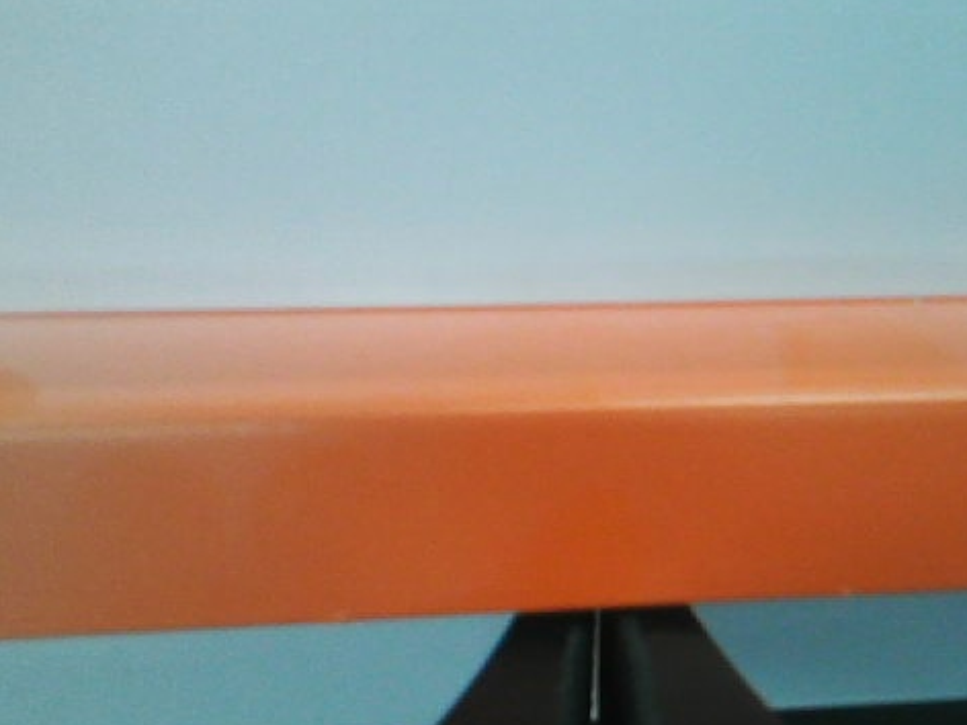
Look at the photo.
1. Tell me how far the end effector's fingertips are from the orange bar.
4.6 cm.
